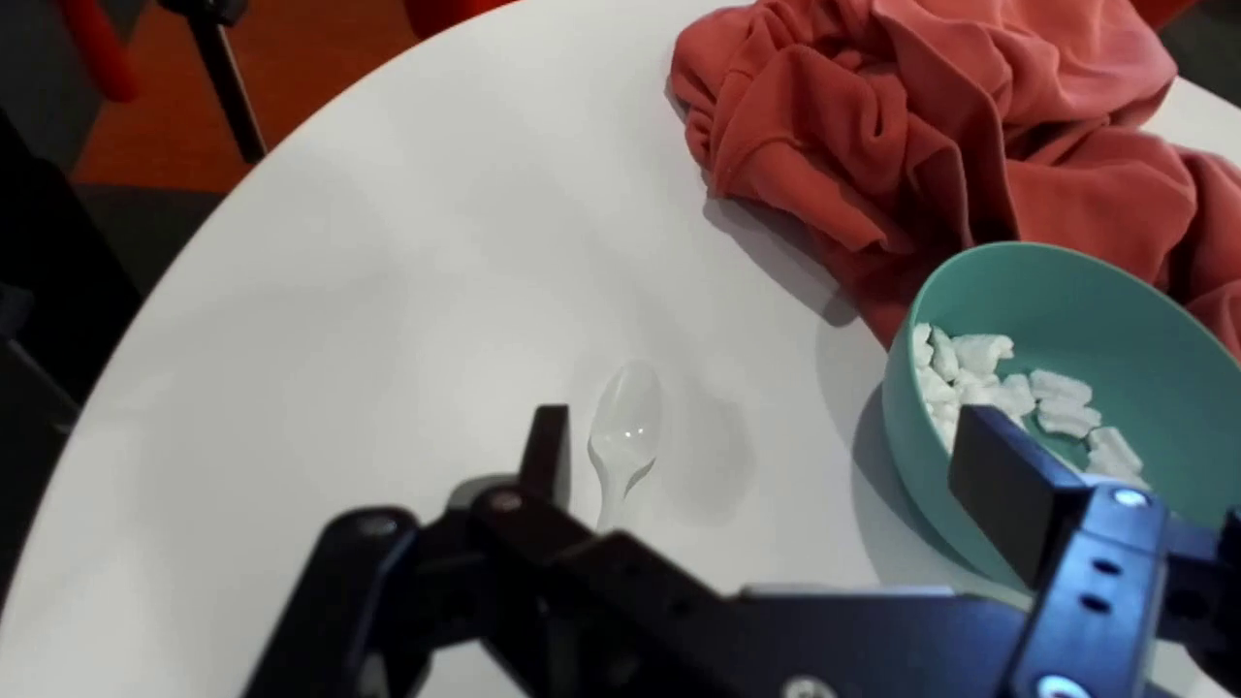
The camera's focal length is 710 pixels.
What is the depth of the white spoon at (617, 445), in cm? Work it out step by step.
True size ≈ 3.2 cm
Edges: (587, 443), (659, 449)
Size in the image = √((659 − 587)² + (449 − 443)²) = 72 px
Depth = focal length × true size / size in the image = 710 × 3.2 / 72 = 31.6 cm
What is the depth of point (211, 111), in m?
1.45
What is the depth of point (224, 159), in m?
1.39
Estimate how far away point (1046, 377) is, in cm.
36.4
